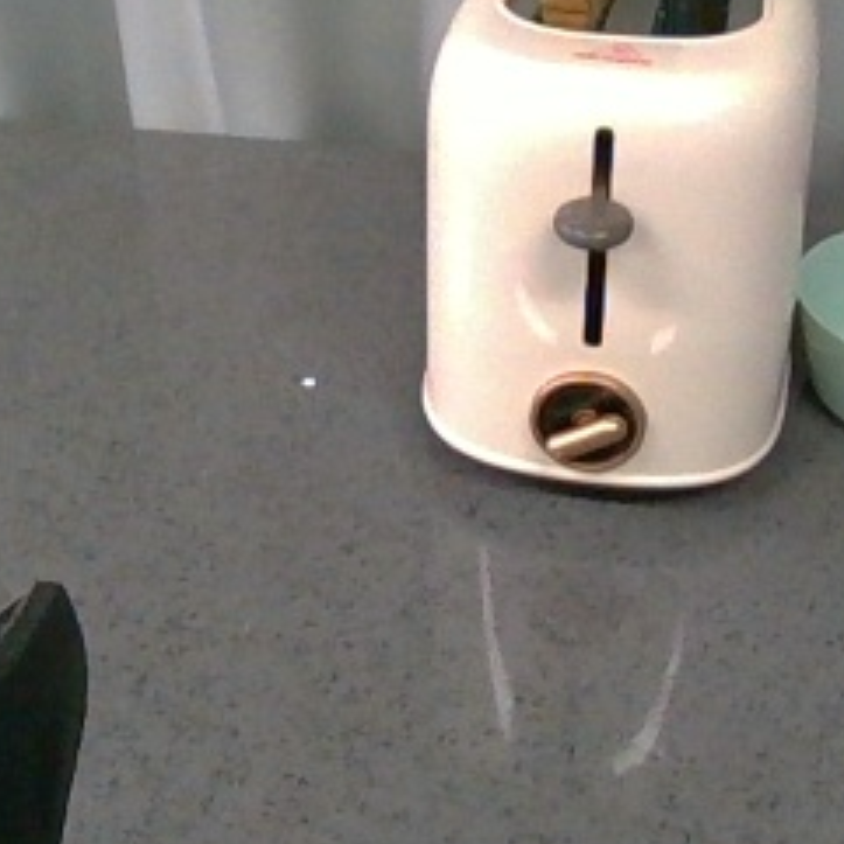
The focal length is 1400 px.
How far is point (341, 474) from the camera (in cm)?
52.0
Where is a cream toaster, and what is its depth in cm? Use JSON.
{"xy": [618, 169], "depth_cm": 42.8}
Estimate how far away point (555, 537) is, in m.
0.491
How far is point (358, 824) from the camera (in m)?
0.384
